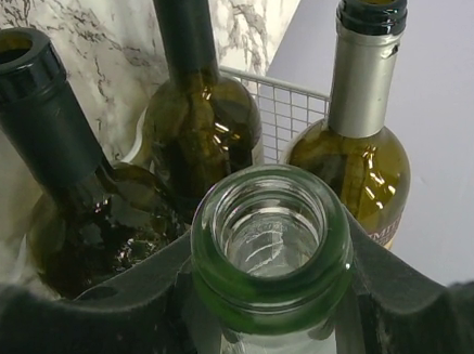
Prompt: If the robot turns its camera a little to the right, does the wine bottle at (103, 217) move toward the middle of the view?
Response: no

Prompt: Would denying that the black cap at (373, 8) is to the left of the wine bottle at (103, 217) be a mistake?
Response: no

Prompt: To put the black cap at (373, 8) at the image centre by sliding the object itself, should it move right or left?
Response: left

